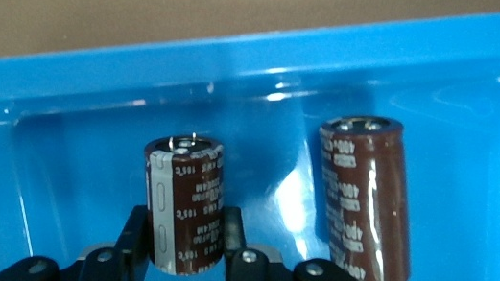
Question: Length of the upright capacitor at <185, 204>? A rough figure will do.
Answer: 49 millimeters

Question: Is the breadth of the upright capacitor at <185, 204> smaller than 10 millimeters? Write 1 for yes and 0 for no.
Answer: 0

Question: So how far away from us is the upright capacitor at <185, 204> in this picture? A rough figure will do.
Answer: 125 millimeters

